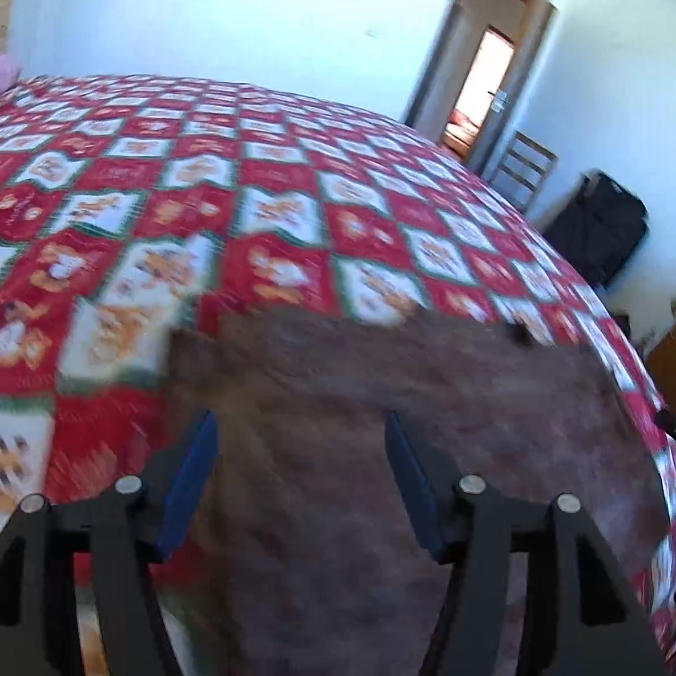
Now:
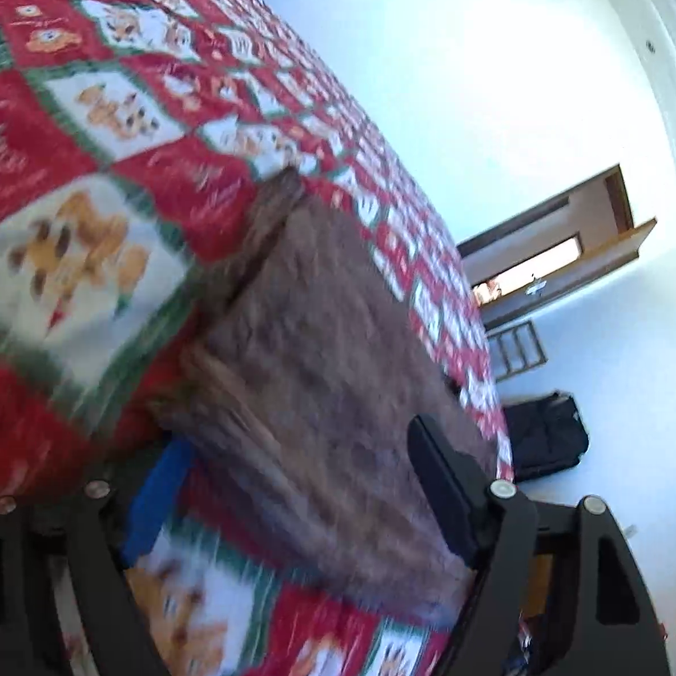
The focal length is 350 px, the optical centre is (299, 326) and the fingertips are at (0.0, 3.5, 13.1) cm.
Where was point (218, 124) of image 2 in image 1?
[73, 340]
